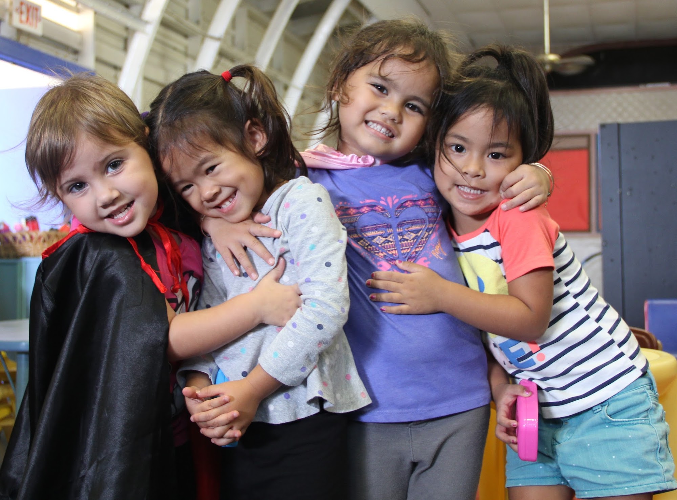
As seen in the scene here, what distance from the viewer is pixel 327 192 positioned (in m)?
1.20

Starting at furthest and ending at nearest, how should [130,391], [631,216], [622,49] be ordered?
[622,49] → [631,216] → [130,391]

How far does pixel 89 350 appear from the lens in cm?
106

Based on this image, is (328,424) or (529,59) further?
(529,59)

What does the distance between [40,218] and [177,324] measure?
248cm

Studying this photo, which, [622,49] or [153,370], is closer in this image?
[153,370]

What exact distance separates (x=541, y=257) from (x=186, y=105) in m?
0.74

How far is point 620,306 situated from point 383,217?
313 centimetres

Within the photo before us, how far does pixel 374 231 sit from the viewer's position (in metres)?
1.27

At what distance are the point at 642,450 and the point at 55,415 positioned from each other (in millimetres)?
1133

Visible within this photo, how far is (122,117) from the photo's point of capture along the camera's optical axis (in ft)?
3.62

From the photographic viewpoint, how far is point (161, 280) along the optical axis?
3.70ft

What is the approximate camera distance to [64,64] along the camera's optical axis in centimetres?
325

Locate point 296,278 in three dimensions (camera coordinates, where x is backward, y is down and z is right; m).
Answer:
(-1.14, 0.05, -0.08)

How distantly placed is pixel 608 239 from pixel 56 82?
3380mm

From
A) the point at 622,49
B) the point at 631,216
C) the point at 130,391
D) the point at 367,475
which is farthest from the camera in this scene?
the point at 622,49

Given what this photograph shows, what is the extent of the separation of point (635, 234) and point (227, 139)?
128 inches

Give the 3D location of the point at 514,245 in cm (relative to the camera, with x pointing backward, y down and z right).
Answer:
(-120, -1, 35)

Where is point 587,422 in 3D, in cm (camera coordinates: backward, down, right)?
(-129, 37, 53)

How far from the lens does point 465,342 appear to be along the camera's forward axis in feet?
4.14

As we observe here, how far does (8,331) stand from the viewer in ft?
8.12

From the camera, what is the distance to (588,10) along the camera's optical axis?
6.84 metres
